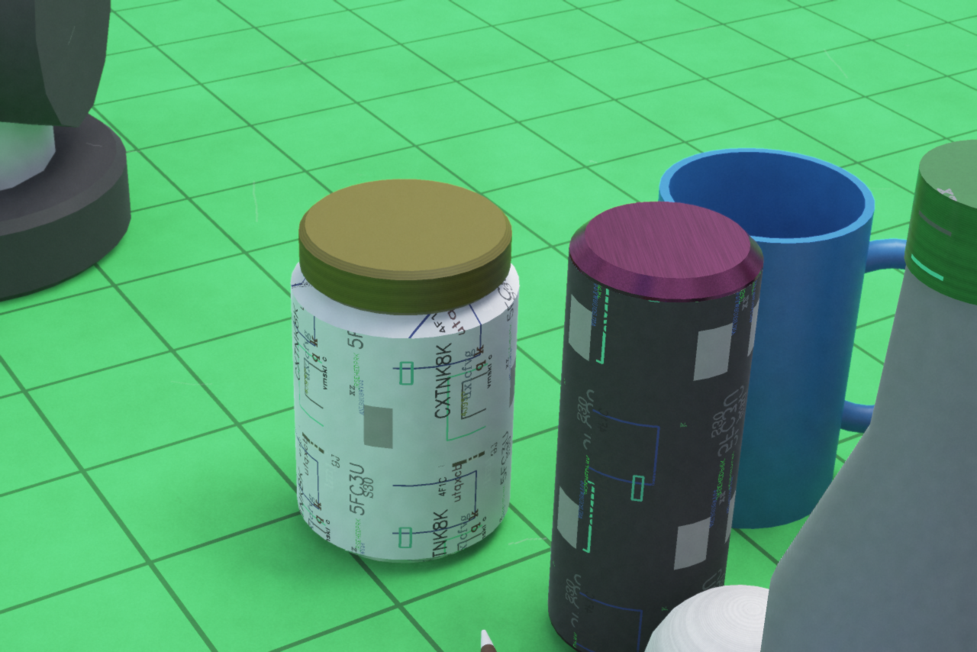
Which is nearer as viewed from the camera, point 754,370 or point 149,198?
point 754,370

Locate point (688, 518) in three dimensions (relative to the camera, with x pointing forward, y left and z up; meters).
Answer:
(0.500, -0.056, -0.054)

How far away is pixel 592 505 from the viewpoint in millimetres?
503

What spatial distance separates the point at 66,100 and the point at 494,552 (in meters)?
0.262

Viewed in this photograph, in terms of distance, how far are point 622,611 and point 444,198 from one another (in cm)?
14.1

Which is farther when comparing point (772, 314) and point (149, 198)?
point (149, 198)

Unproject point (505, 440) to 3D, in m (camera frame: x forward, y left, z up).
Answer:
(0.568, -0.005, -0.036)

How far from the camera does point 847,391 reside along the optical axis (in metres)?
0.670

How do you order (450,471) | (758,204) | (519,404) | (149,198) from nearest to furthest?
(450,471) → (758,204) → (519,404) → (149,198)

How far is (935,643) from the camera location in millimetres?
315

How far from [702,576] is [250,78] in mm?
482

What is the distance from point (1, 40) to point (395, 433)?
0.235m

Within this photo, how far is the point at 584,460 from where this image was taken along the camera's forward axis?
499 mm

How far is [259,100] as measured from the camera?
0.889 m

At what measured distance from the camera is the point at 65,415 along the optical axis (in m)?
0.640

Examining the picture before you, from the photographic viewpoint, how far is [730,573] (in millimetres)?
573

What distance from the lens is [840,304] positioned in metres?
0.560
